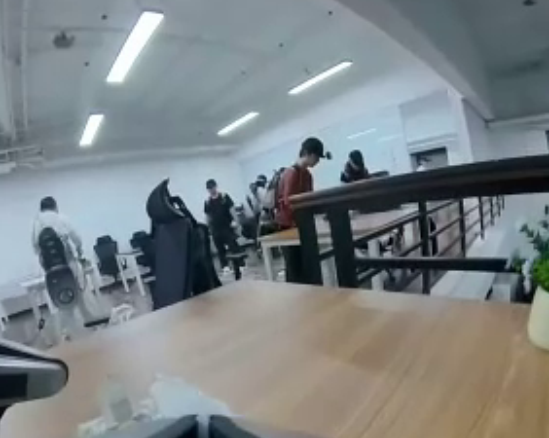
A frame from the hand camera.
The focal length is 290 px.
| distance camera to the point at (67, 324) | 2505 mm. |
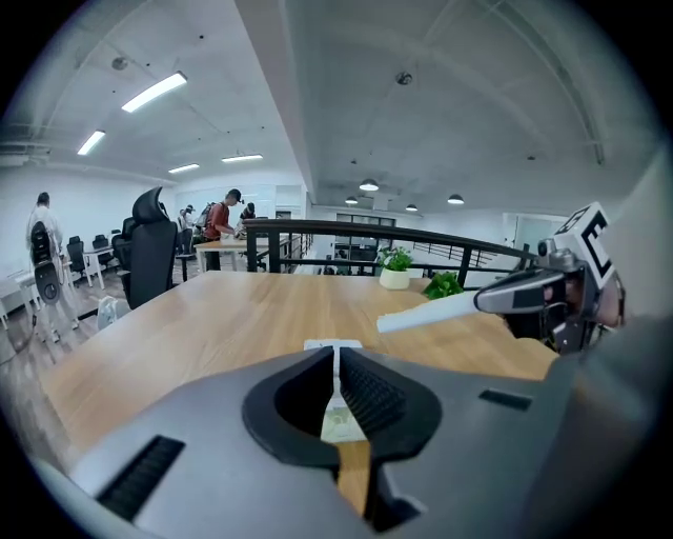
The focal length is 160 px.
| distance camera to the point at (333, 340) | 252 mm. |
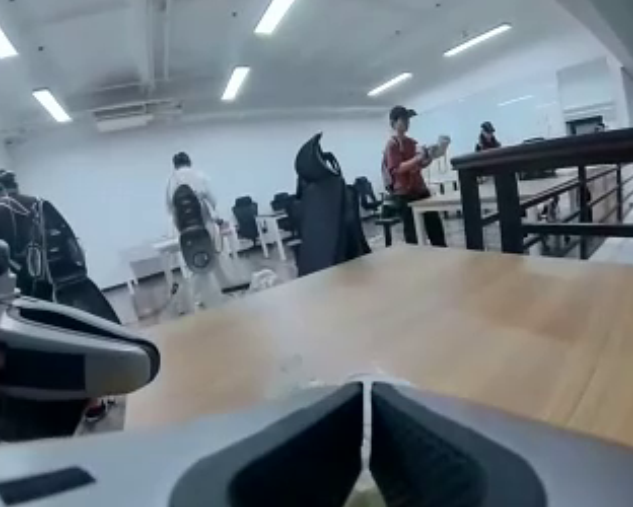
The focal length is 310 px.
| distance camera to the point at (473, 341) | 364 mm. |
